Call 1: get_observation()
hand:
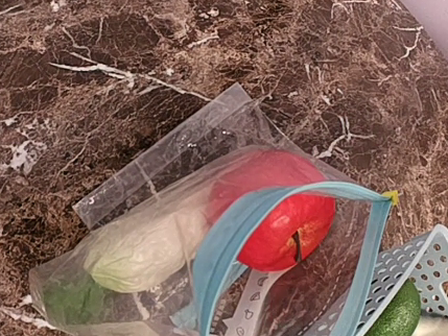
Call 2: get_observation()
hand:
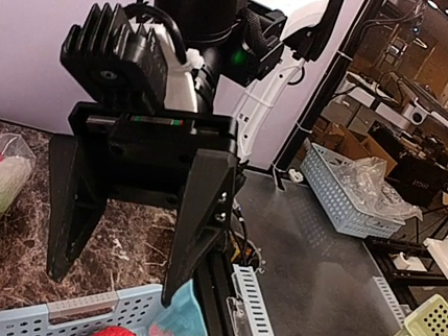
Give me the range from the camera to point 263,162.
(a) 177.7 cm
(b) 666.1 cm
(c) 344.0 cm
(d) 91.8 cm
(d) 91.8 cm
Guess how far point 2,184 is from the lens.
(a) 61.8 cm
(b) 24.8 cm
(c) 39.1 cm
(c) 39.1 cm
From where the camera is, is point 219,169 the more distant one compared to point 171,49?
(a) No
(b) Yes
(b) Yes
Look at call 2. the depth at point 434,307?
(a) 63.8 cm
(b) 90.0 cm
(a) 63.8 cm
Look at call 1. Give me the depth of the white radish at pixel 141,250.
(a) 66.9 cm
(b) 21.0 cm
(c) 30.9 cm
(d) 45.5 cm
(b) 21.0 cm
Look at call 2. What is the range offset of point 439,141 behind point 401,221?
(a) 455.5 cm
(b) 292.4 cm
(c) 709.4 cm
(b) 292.4 cm
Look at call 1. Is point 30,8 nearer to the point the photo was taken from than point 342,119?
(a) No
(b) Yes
(b) Yes
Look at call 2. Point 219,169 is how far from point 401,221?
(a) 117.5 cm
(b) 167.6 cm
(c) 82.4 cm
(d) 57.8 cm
(c) 82.4 cm
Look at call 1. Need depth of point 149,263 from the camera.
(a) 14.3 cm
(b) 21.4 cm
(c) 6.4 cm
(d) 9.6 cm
(b) 21.4 cm
